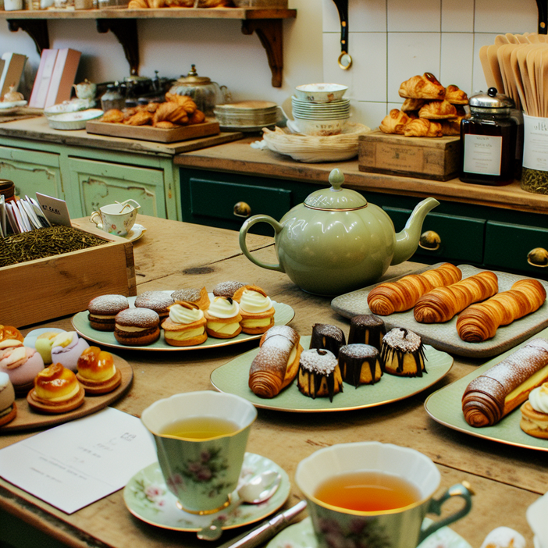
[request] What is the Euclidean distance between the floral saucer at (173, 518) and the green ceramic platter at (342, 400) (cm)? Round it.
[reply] 25
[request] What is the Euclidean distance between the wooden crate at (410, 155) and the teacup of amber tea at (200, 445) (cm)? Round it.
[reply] 129
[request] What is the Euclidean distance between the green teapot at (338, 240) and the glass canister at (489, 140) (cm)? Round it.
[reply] 69
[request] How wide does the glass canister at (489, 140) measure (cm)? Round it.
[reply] 10
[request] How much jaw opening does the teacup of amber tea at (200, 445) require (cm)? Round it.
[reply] 11
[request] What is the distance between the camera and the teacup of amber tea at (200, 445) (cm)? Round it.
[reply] 89
